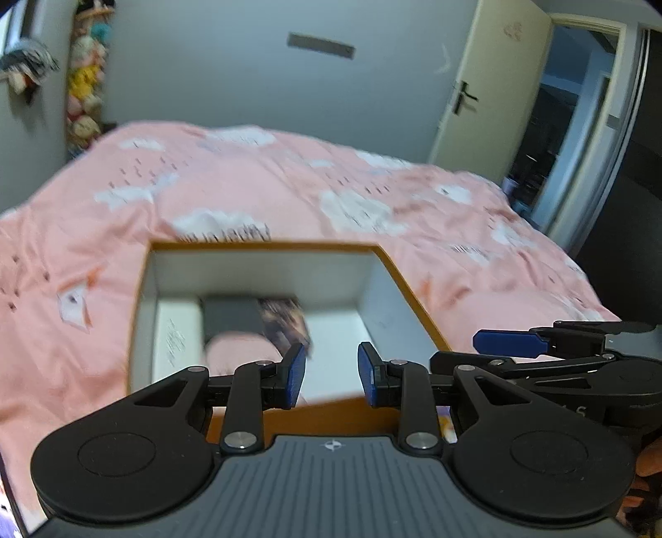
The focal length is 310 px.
- Looking from the camera, how much further away is point (347, 90) than point (411, 519)?
- 1.70 m
- Are the camera and point (526, 96) separated by more than 0.7 m? Yes or no?
- yes
- How much is the distance from point (411, 519) to point (312, 208)?
- 0.56 m
- which is deeper point (148, 92) or point (312, 208)
- point (148, 92)
- camera to point (392, 82) distance pls
- 1.73 m
- How far does the camera sit from point (342, 128)?
- 1.88 m
